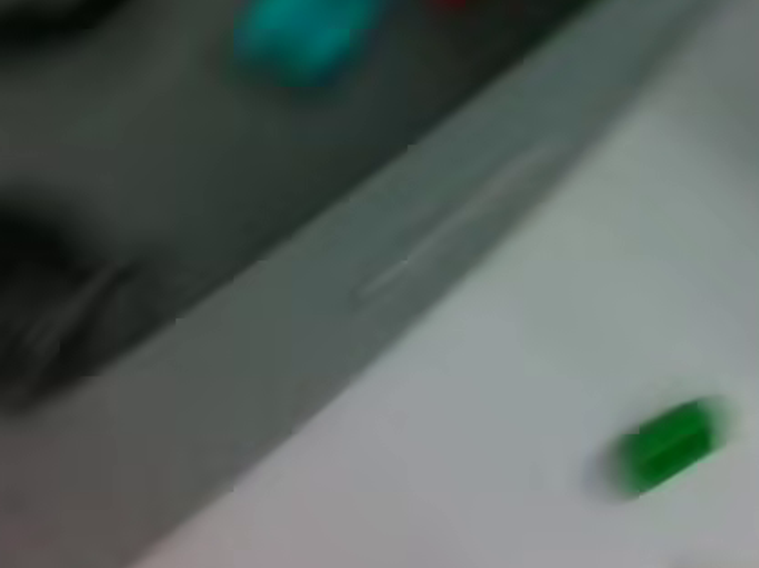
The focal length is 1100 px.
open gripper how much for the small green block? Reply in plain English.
About 1.7 centimetres across.
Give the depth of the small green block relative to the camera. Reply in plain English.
That's 31.9 centimetres.
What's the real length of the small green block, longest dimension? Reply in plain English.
About 3.6 centimetres.
